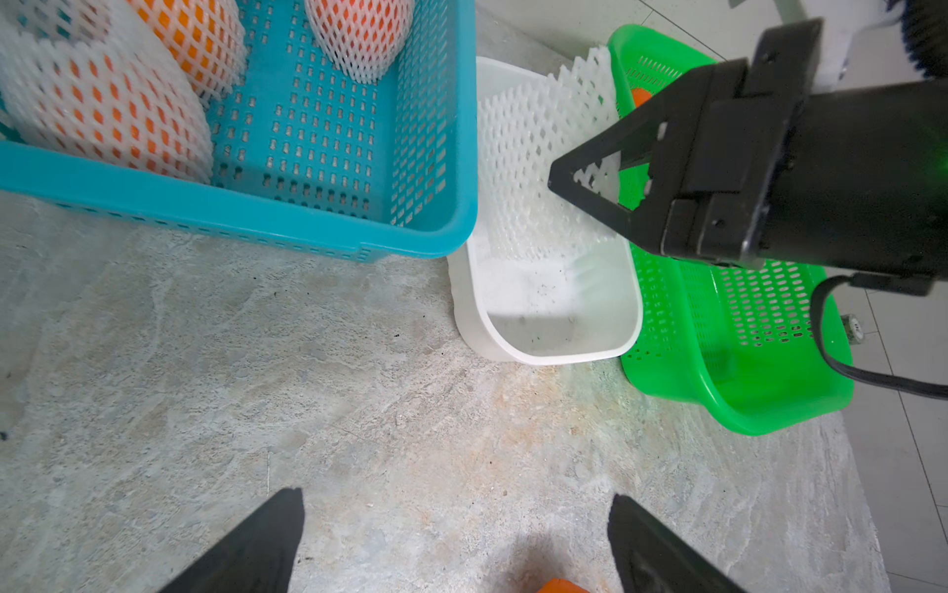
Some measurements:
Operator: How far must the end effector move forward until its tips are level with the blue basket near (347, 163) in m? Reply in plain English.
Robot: It's 0.23 m.
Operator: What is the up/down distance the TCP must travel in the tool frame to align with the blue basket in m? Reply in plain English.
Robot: Move 0.07 m up.
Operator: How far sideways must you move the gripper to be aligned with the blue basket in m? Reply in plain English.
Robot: Roughly 0.09 m left.
